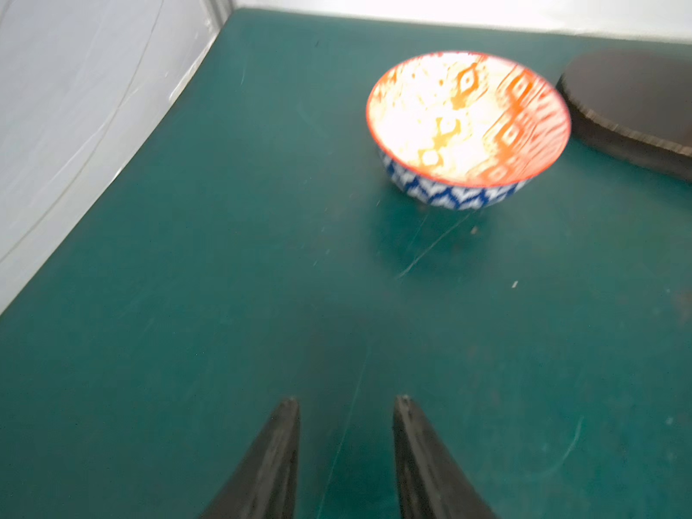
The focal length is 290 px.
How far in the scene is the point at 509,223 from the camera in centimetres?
19.7

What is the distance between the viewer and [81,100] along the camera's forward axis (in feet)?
0.809

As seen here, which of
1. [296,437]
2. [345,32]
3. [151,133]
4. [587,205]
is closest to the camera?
[296,437]

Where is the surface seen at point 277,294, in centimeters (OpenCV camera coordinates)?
(-4.3, 2.1, 18.5)

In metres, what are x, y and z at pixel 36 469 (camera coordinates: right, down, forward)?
(-0.156, 0.099, 0.150)

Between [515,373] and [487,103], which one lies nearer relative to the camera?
[515,373]

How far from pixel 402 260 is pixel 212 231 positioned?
137 millimetres

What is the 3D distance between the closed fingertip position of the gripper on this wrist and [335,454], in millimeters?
62

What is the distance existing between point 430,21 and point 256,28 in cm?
21.1

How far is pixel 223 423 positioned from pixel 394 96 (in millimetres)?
215

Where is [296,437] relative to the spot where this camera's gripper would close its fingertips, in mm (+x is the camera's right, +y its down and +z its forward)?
(-16, -2, -13)

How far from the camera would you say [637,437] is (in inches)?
5.43

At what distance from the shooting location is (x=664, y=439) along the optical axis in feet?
0.450

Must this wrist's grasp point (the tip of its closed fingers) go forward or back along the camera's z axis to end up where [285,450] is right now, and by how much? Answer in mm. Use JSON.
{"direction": "back", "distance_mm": 24}

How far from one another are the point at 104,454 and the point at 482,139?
0.967 feet

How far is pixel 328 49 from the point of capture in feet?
1.049

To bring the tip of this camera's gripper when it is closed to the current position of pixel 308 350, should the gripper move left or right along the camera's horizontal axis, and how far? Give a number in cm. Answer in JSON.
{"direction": "left", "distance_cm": 2.3}

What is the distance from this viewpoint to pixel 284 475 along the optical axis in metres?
0.067

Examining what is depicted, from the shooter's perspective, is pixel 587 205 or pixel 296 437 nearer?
pixel 296 437

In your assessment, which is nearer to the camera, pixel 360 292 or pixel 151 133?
pixel 360 292

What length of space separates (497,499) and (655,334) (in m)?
0.124

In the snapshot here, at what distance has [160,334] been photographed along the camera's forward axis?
178 millimetres

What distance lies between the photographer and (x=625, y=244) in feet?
0.607

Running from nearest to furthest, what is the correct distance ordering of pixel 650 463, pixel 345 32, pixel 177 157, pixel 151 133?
pixel 650 463 < pixel 177 157 < pixel 151 133 < pixel 345 32

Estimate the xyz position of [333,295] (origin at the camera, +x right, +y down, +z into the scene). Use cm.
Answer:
(-0.8, 2.1, 18.2)

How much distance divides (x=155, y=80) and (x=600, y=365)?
0.436 meters

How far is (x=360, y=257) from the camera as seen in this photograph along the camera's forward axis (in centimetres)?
19.2
